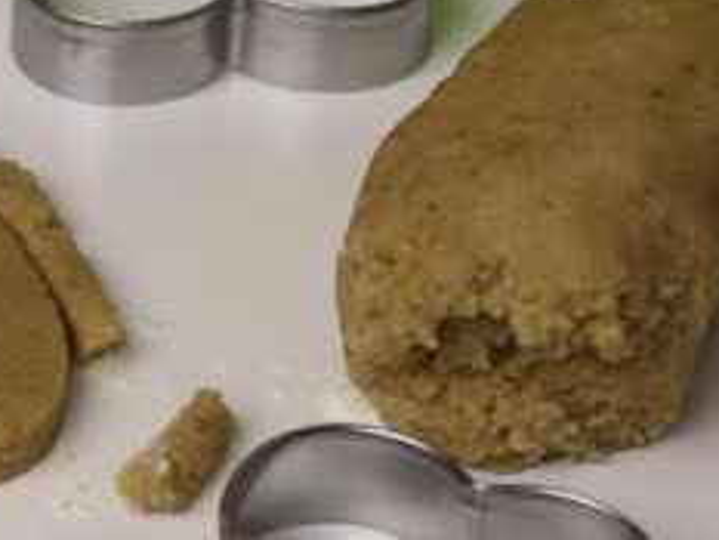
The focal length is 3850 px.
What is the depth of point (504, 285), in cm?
53.6
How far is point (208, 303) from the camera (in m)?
0.581
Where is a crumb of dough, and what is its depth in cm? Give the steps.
Location: (180, 458)
Endpoints: (137, 507), (223, 402)
Span in pixels = √((223 − 137)² + (507 − 402)²) = 136 px
Actual span ≈ 1.9 cm
Distance = focal length × actual span / span in pixels = 3850 × 1.9 / 136 = 53.8 cm
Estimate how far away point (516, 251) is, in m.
0.536
